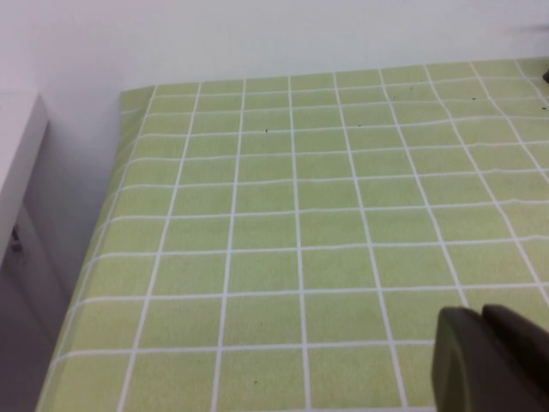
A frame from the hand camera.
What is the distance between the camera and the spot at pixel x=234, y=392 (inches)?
10.0
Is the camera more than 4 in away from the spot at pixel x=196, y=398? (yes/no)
yes
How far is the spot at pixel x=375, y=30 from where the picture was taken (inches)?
18.5
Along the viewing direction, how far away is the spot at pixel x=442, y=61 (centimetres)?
48.9
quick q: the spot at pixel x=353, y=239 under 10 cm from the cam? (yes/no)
no
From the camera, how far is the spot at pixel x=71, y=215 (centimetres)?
56.4
